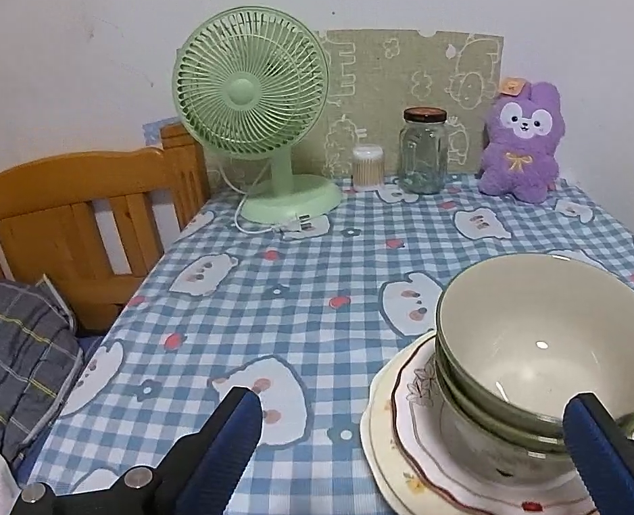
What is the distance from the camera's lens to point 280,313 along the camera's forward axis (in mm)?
437

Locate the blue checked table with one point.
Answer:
(305,293)

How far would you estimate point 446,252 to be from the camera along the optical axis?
0.51 m

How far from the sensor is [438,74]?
0.67 meters

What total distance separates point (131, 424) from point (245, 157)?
0.40m

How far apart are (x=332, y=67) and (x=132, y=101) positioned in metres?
0.40

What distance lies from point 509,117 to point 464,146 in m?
0.12

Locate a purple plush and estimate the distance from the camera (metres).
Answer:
(522, 140), 0.605 metres

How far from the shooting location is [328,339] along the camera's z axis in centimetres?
39.0

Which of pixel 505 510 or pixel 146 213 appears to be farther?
pixel 146 213

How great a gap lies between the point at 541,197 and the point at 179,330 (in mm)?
588

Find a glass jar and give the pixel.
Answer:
[425,151]

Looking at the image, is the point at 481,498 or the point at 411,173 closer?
the point at 481,498

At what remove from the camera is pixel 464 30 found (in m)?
0.62

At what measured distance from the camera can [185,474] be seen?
7.8cm

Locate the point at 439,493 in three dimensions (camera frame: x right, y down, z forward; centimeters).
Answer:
(6.2, 13.0, 19.5)

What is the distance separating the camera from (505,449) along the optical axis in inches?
6.24

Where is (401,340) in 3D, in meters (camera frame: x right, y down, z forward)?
(0.078, 0.078, 0.376)

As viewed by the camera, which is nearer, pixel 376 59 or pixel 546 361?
pixel 546 361

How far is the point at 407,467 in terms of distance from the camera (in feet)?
0.71

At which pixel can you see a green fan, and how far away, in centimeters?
(253,103), 51.1 centimeters
